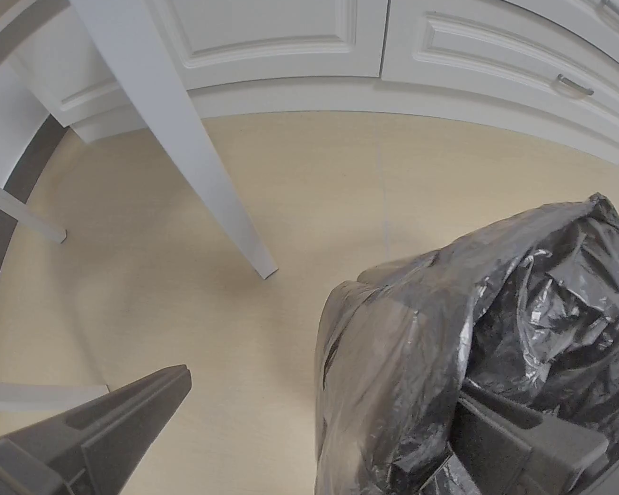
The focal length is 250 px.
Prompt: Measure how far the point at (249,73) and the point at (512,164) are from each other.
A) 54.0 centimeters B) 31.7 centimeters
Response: A

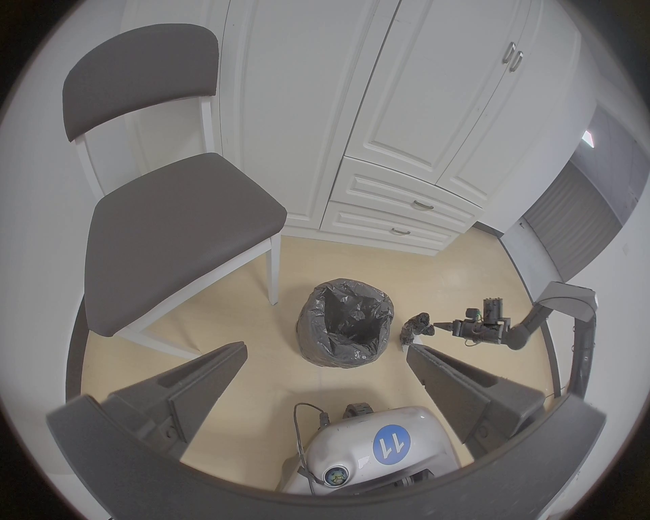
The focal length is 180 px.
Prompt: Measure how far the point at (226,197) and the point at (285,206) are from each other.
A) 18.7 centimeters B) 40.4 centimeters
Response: B

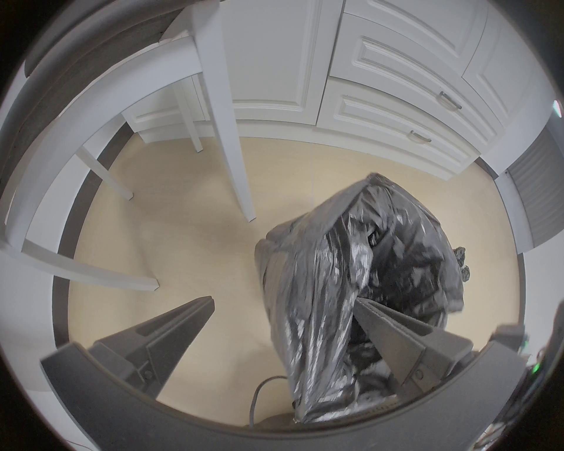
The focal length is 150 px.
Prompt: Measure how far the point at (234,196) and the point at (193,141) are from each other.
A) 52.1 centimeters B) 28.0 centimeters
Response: B

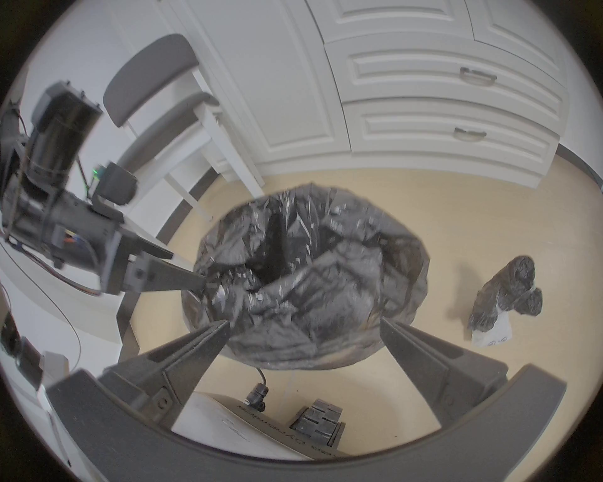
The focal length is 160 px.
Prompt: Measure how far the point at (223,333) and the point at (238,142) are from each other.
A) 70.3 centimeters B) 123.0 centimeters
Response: A

